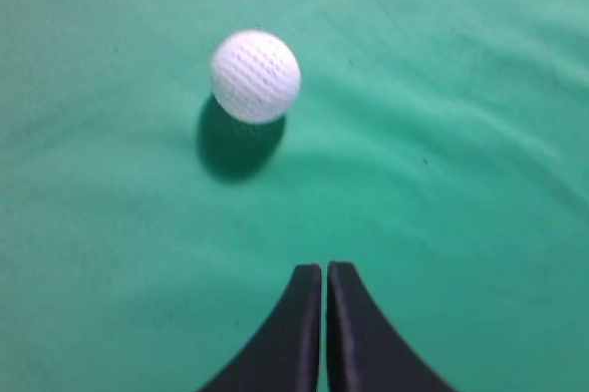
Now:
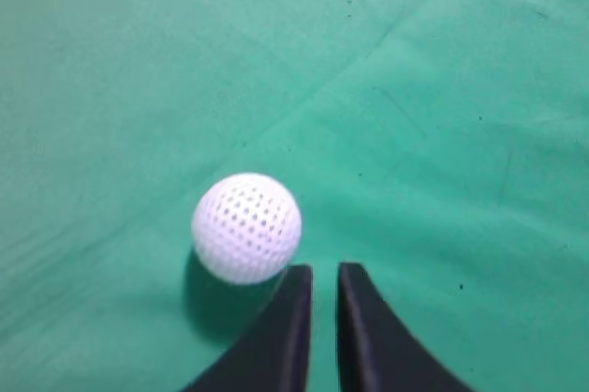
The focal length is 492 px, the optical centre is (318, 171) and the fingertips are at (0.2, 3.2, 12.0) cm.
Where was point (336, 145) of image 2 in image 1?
[333, 36]
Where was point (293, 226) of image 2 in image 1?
[293, 76]
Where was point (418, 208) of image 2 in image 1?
[396, 95]
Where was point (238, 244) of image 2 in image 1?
[248, 84]
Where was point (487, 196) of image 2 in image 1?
[453, 93]
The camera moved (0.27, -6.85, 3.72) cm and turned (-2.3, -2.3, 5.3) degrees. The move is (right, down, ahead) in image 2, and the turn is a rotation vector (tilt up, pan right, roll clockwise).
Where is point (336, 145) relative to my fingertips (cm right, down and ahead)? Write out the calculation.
Match in image 1: (333, 36)
Lens distortion: small
Corrected for the turn = (333, 36) rotated by (2.3, 2.3, -5.3) degrees = (339, 13)
Shift in y = 13 - 145 = -132 px
Pixels from centre = 13 - 171 = -158 px
Depth = (focal length * move down - pixels from centre * move ahead) / shift = (492 * (-6.85) - (-158) * 3.72) / (-132) = (-3370.2 - (-587.76)) / (-132) = -2782.44 / (-132) = 21.1 cm
Right of the camera = (x - centre x) * depth / focal length = (336 - 318) * 21.1 / 492 = 0.8 cm
Down from the camera = (y - centre y) * depth / focal length = (145 - 171) * 21.1 / 492 = -1.1 cm
From the fingertips = (right, down, depth) - fingertips = (0.8, -1.1, 21.1) - (0.2, 3.2, 12.0) = (0.6, -4.3, 9.1) cm
Between the fingers? no
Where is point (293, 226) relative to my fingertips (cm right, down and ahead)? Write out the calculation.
Match in image 1: (293, 76)
Lens distortion: small
Corrected for the turn = (293, 76) rotated by (2.3, 2.3, -5.3) degrees = (303, 57)
Shift in y = 57 - 226 = -169 px
Pixels from centre = 57 - 171 = -114 px
Depth = (focal length * move down - pixels from centre * move ahead) / shift = (492 * (-6.85) - (-114) * 3.72) / (-169) = (-3370.2 - (-424.08)) / (-169) = -2946.12 / (-169) = 17.4 cm
Right of the camera = (x - centre x) * depth / focal length = (293 - 318) * 17.4 / 492 = -0.9 cm
Down from the camera = (y - centre y) * depth / focal length = (226 - 171) * 17.4 / 492 = 1.9 cm
From the fingertips = (right, down, depth) - fingertips = (-0.9, 1.9, 17.4) - (0.2, 3.2, 12.0) = (-1.1, -1.3, 5.4) cm
Between the fingers? no
